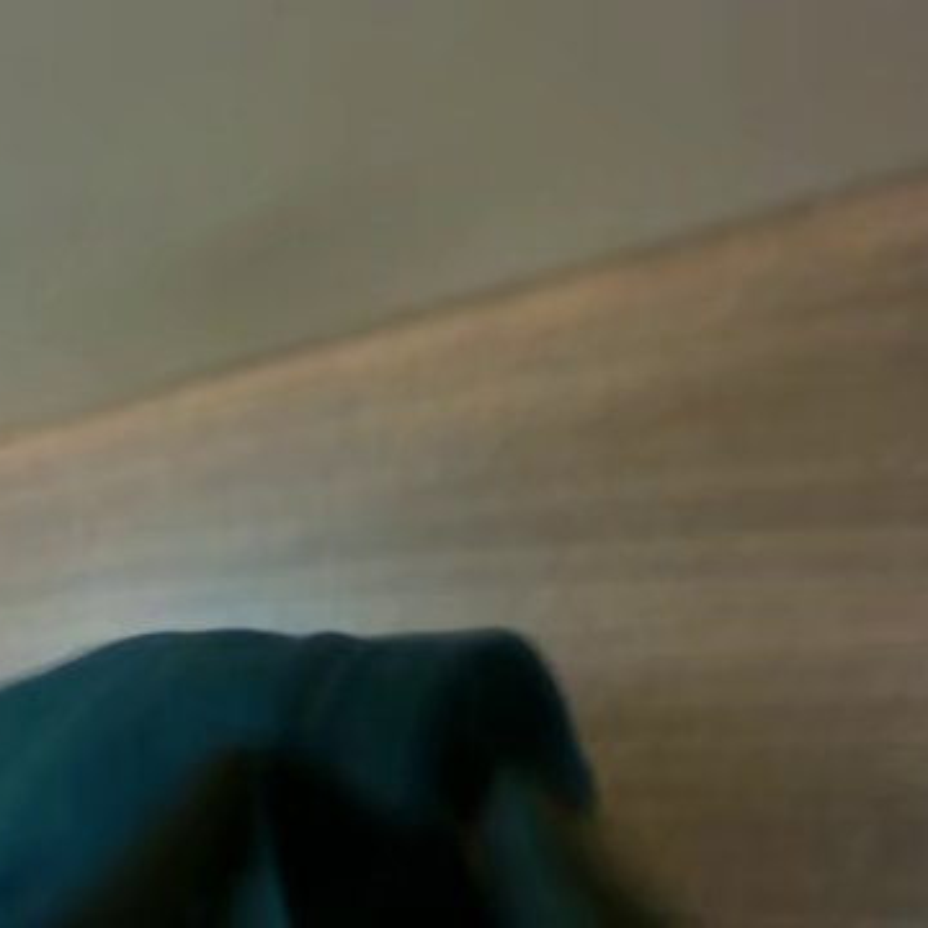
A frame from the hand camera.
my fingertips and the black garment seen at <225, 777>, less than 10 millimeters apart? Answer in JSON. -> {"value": false}
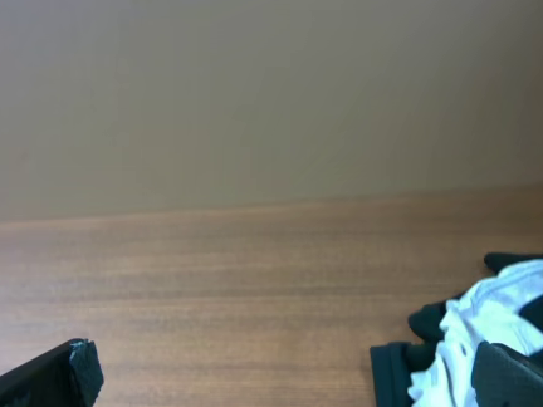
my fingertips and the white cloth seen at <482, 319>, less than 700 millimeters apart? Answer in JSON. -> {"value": true}
